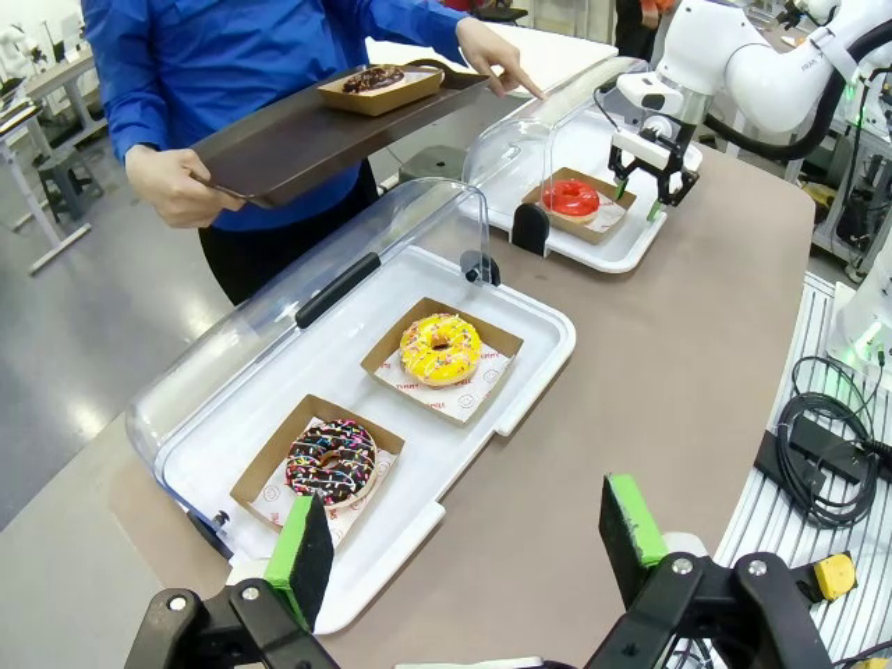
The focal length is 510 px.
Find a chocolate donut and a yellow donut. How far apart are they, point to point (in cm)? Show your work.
Chocolate donut: at (329, 466), depth ≈ 47.3 cm
Yellow donut: at (441, 344), depth ≈ 58.3 cm
Difference in the image plane ≈ 15.9 cm
Depth difference = 58.3 - 47.3 = 11.0 cm
Straight-line distance = sqrt(difference in the image plane^2 + depth difference^2) = sqrt(15.9^2 + 11.0^2) = 19.3 cm
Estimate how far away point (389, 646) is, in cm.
40.1
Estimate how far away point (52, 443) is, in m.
1.501
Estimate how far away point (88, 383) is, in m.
1.669
